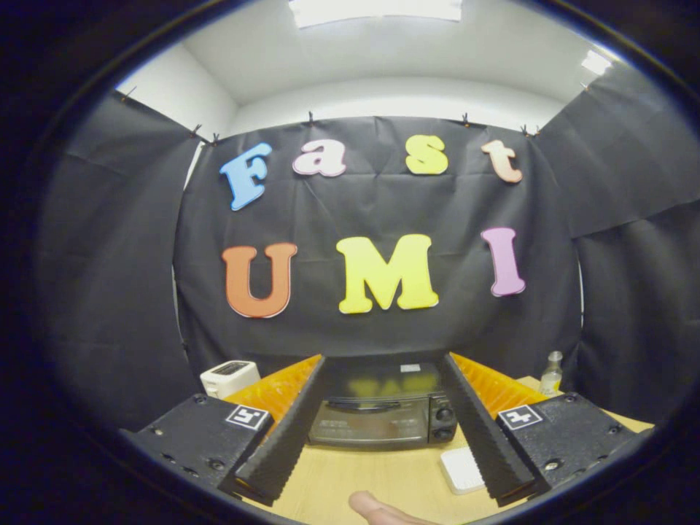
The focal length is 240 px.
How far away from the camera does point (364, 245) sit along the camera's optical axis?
86.2 centimetres

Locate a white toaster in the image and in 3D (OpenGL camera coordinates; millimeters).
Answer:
[229, 378], at (-376, -379, -541)

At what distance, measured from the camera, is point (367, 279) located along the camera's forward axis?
2.721 feet

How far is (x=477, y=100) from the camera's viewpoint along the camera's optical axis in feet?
3.365

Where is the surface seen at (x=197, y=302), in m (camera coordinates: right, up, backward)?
(-0.645, -0.183, -0.811)

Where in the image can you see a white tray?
(461,469)

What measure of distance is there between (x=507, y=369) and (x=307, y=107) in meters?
1.879

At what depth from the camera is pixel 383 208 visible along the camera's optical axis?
88.5 centimetres

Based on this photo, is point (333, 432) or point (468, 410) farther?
point (333, 432)

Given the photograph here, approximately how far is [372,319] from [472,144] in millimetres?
1081

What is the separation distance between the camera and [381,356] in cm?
74.3

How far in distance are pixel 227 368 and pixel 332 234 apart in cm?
67.3

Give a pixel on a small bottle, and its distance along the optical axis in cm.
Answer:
[552, 373], 38.6 cm

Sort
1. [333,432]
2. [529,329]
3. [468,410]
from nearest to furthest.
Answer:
[468,410], [333,432], [529,329]

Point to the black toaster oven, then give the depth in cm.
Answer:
(382, 412), 36.4 cm

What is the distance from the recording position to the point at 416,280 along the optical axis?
811mm

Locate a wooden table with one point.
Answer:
(367, 477)

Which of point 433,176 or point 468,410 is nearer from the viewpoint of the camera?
point 468,410

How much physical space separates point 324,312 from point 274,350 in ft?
0.845

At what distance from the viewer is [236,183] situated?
950 millimetres

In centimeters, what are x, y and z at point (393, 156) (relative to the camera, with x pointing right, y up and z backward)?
(17.5, 54.5, -93.7)

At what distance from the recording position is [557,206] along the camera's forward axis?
77.4cm
